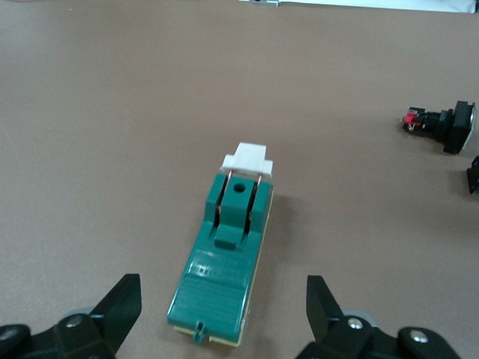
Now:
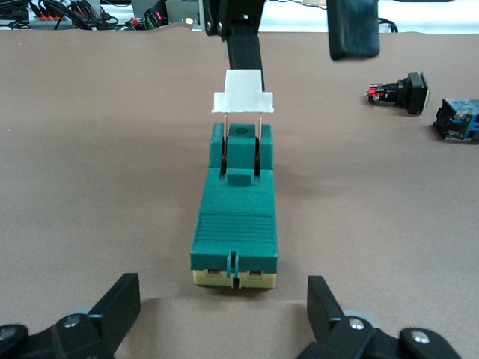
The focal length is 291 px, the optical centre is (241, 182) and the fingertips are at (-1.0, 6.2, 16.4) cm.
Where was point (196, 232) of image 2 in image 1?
[176, 294]
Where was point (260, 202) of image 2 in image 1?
[239, 270]
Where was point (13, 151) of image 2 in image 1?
[49, 152]
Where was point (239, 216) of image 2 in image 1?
[215, 283]
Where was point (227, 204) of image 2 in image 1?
[209, 268]
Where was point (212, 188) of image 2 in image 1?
[200, 247]
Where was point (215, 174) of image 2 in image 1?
[207, 229]
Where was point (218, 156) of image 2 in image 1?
[212, 213]
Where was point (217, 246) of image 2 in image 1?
[189, 312]
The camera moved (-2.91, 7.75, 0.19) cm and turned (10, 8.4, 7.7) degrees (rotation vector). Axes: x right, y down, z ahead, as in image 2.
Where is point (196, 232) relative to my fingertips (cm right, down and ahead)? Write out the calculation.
Match in image 1: (176, 294)
Lens distortion: small
With the camera's turn undone = (176, 294) rotated by (-10, -8.4, -7.7) degrees = (143, 376)
Shift in y = 376 - 232 = 144 px
Pixels from centre = 376 - 182 = 194 px
Depth = (focal length * move down - pixels from centre * move ahead) / shift = (291 * 7.75 - 194 * 0.19) / 144 = (2255.25 - 36.86) / 144 = 2218.39 / 144 = 15.4 cm
Right of the camera = (x - centre x) * depth / focal length = (196 - 241) * 15.4 / 291 = -2.4 cm
Down from the camera = (y - centre y) * depth / focal length = (232 - 182) * 15.4 / 291 = 2.6 cm
From the fingertips = (right, down, depth) - fingertips = (-2.4, 2.6, 15.4) - (-1.0, 6.2, 16.4) = (-1.4, -3.6, -1.0) cm
Between the fingers? no
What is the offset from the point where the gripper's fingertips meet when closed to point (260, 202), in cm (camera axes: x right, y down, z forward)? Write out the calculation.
Match in image 1: (239, 270)
Lens distortion: small
With the camera's turn undone = (239, 270) rotated by (-10, -8.4, -7.7) degrees = (211, 333)
Shift in y = 333 - 202 = 131 px
Pixels from centre = 333 - 182 = 151 px
Depth = (focal length * move down - pixels from centre * move ahead) / shift = (291 * 7.75 - 151 * 0.19) / 131 = (2255.25 - 28.69) / 131 = 2226.56 / 131 = 17.0 cm
Right of the camera = (x - centre x) * depth / focal length = (260 - 241) * 17.0 / 291 = 1.1 cm
Down from the camera = (y - centre y) * depth / focal length = (202 - 182) * 17.0 / 291 = 1.2 cm
From the fingertips = (right, down, depth) - fingertips = (1.1, 1.2, 17.0) - (-1.0, 6.2, 16.4) = (2.1, -5.0, 0.6) cm
Between the fingers? no
